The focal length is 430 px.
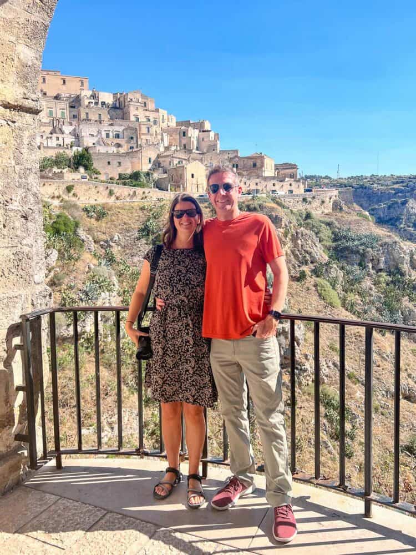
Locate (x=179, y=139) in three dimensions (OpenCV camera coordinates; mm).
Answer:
(-3946, -19493, 61062)

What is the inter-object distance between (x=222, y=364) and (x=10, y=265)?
4.58ft

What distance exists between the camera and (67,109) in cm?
5503

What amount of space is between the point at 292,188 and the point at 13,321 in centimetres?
5877

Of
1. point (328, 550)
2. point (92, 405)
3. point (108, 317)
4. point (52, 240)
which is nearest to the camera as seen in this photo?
point (328, 550)

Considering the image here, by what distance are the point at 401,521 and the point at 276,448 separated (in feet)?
2.55

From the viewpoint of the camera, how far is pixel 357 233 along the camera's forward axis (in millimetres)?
44656

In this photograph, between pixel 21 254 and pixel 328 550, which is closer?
pixel 328 550

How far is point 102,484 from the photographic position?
104 inches

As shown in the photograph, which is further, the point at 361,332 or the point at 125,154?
the point at 125,154

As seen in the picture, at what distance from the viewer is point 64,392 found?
32.3 ft

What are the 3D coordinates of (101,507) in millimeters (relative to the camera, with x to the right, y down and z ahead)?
(-590, 1271, 2396)

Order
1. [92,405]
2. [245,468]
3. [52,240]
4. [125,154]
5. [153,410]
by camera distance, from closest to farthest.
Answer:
[245,468], [92,405], [153,410], [52,240], [125,154]

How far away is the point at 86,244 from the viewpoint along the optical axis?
2508 cm

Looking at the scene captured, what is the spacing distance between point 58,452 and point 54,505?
457 millimetres

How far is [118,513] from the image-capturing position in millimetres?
2342

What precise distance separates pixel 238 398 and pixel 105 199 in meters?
34.0

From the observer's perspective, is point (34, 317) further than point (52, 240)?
No

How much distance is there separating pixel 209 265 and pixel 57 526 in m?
1.56

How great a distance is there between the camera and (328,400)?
17359mm

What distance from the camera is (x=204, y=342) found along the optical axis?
7.58ft

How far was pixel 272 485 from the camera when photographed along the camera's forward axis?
2203 millimetres

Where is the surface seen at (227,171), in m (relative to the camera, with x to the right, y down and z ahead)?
(0.10, -0.55, 2.24)
